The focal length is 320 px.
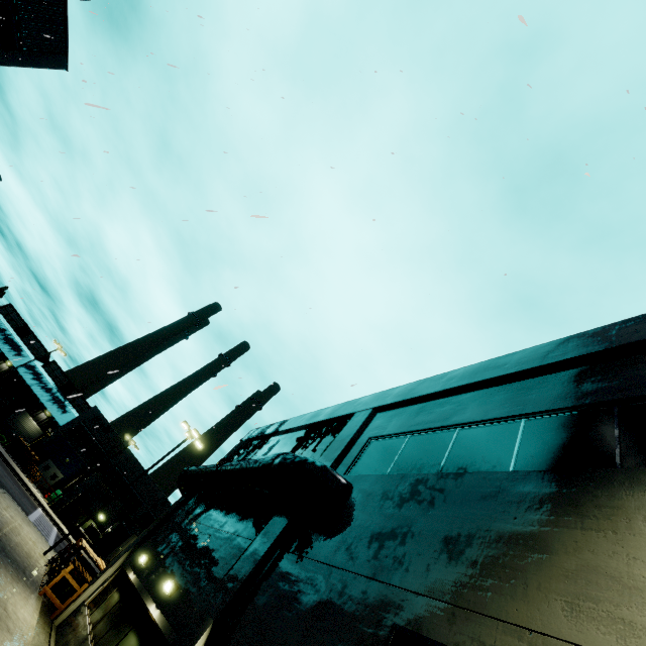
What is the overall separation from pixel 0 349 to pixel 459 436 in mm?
61537

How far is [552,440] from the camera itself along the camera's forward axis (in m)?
5.61

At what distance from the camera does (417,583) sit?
4.72m

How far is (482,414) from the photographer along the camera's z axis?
7285 millimetres

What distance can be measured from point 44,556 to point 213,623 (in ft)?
62.4

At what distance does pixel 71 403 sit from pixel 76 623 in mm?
55191

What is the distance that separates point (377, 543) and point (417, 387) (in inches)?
202

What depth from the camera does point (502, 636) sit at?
11.7 feet

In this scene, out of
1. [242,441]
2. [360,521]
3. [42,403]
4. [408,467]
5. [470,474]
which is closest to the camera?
[470,474]

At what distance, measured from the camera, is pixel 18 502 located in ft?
80.3

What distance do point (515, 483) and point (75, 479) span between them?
182ft

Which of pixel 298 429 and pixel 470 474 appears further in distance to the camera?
pixel 298 429

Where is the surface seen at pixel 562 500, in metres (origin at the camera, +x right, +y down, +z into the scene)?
(3.31, 2.44, 4.46)

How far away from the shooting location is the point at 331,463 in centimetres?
936

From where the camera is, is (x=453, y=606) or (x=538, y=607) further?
(x=453, y=606)

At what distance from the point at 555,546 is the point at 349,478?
511 cm

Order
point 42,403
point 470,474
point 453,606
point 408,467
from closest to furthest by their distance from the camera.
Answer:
point 453,606
point 470,474
point 408,467
point 42,403

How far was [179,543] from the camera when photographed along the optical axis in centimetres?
1198

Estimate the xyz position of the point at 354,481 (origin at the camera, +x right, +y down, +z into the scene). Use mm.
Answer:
(803, 4014, 8156)

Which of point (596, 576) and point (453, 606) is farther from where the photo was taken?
point (453, 606)

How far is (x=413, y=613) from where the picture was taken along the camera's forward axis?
14.4 feet

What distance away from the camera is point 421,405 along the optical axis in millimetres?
9531

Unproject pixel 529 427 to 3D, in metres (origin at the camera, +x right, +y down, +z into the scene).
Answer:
(3.98, 2.02, 6.23)
